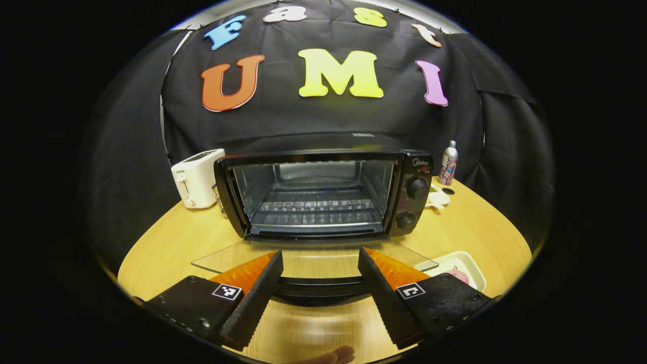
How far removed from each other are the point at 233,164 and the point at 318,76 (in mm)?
501

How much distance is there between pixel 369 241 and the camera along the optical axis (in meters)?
0.27

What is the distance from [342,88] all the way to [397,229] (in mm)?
538

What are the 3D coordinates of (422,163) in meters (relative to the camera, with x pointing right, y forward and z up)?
(0.140, 0.189, 0.035)

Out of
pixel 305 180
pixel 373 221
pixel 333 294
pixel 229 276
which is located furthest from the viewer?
pixel 305 180

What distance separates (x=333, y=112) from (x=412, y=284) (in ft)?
1.87

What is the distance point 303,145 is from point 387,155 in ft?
0.39

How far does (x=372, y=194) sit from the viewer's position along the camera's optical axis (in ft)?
1.04

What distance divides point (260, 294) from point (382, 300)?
0.08 meters

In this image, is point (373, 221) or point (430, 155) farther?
point (373, 221)

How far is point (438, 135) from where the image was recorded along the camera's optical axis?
55.3 centimetres

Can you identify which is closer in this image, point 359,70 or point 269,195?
point 269,195

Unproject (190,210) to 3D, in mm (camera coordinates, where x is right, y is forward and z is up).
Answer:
(-399, 367, -86)

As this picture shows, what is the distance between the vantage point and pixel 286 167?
42.8cm

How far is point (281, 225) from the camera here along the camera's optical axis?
0.918ft

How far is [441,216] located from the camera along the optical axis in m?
0.31

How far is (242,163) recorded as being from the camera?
0.20m

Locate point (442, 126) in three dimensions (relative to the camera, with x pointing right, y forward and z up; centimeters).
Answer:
(55.1, 53.3, 30.4)

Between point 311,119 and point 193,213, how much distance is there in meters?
0.51

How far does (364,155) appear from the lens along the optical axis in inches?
7.70

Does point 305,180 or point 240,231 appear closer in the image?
point 240,231

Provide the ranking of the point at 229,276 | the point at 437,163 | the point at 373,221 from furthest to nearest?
the point at 437,163, the point at 373,221, the point at 229,276

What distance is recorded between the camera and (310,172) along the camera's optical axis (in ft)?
1.43
